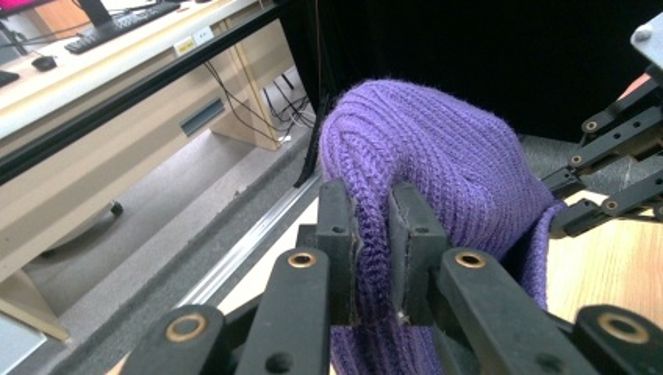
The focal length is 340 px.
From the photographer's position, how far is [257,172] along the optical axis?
1611 millimetres

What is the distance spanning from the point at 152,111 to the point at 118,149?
177 mm

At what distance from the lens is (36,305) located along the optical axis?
1210 millimetres

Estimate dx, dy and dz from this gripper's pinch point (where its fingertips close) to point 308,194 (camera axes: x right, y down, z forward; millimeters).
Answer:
(-107, 21, 1322)

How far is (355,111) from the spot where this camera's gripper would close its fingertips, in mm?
37

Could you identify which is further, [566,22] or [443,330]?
[566,22]

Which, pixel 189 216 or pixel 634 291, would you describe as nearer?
pixel 634 291

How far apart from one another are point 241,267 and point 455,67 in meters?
1.137

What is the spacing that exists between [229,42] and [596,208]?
108.8 centimetres

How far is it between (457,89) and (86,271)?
1.716 meters

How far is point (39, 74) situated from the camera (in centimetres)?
107.8

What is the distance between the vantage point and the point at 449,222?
12.4 centimetres

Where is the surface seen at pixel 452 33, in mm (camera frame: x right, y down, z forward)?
(452, -578, 1264)

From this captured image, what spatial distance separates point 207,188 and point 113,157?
1.621ft

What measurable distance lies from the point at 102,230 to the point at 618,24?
2.070 metres

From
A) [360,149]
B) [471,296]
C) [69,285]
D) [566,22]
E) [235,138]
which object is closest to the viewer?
[471,296]

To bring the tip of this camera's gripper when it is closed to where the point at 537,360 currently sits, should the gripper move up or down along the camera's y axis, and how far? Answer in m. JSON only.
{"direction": "down", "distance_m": 0.017}

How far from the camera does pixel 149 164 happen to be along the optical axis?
1256 millimetres

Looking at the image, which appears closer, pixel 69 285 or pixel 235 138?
pixel 69 285

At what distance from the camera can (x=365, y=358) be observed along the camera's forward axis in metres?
0.098

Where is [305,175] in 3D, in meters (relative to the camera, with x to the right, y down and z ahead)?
(-0.115, -0.053, 1.492)

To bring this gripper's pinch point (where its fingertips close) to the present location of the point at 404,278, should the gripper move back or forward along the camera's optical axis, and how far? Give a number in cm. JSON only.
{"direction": "back", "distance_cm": 3.2}

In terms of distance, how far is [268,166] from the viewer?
162.7cm

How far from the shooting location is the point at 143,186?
5.689ft

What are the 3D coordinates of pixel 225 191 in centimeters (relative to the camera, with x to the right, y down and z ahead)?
(-48.7, 1.7, 156.1)

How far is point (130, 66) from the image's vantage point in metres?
1.101

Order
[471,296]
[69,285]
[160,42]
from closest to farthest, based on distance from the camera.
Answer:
[471,296] < [160,42] < [69,285]
